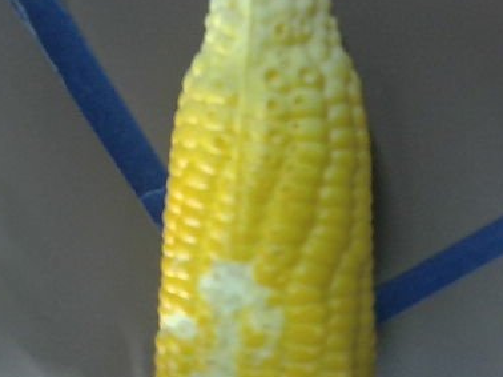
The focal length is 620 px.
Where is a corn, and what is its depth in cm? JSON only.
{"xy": [266, 339], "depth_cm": 12.2}
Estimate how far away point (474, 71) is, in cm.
15.7
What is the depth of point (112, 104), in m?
0.155
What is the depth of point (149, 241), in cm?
16.5
